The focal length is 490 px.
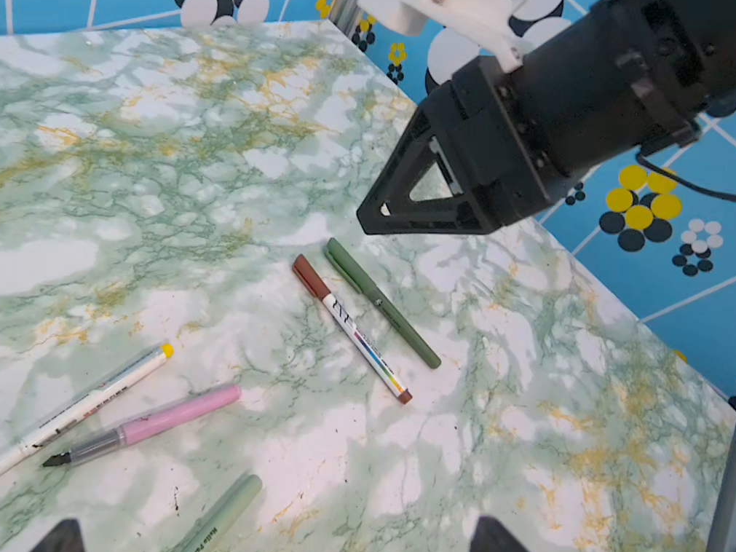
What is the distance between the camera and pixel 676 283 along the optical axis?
65.9 cm

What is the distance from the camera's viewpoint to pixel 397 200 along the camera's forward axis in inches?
10.48

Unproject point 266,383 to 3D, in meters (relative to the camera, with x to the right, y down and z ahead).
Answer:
(-0.072, 0.071, 0.339)

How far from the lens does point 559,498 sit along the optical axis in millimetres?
416

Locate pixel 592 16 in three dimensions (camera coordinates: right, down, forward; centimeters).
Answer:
(8.6, -9.7, 21.6)

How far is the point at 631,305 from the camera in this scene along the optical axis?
691 millimetres

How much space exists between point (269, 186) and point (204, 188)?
0.07 metres

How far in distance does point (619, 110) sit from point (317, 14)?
27.13 inches

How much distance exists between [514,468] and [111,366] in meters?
0.31

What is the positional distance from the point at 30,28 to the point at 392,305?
45.2cm

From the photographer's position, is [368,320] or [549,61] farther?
[368,320]

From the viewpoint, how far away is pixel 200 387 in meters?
0.31

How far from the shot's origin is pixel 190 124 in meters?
0.46

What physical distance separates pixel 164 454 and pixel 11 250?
0.17 m

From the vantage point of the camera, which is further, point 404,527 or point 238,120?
point 238,120

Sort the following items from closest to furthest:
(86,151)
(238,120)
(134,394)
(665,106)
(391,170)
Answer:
(665,106)
(391,170)
(134,394)
(86,151)
(238,120)

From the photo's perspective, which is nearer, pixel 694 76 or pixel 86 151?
pixel 694 76

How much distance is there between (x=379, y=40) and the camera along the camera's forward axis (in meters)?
0.80

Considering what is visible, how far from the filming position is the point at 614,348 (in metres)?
0.58

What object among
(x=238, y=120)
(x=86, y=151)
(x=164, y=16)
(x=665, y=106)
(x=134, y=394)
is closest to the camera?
(x=665, y=106)

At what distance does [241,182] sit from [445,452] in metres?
0.28

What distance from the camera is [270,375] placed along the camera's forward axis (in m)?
0.34

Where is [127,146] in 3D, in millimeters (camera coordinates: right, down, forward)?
(-212, -108, 399)
